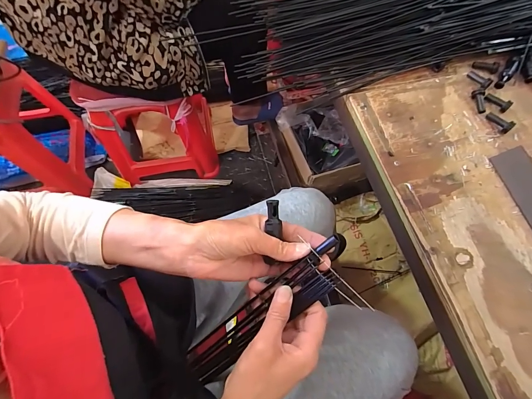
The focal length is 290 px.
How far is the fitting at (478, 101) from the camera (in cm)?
45.6
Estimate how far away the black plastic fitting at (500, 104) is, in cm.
45.9
